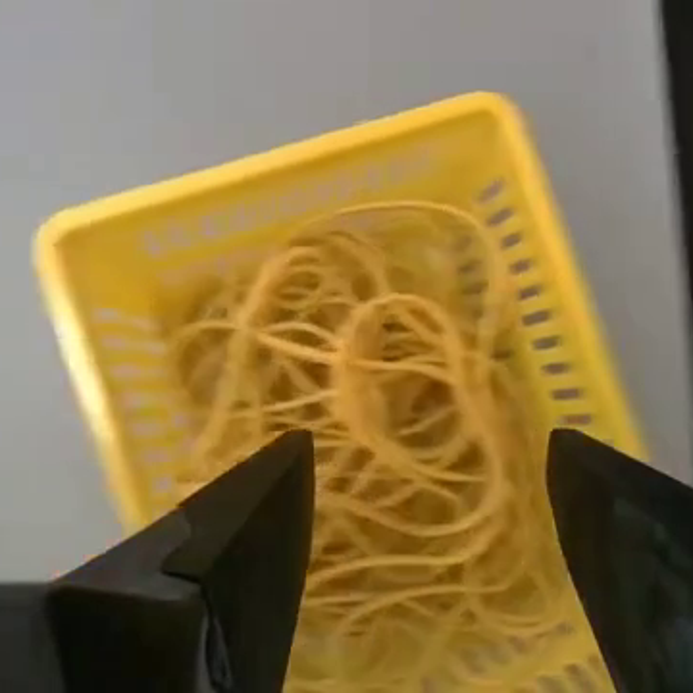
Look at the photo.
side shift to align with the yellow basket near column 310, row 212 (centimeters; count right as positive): -2.7
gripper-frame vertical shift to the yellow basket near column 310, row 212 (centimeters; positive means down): -3.4
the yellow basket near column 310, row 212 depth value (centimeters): 16.4
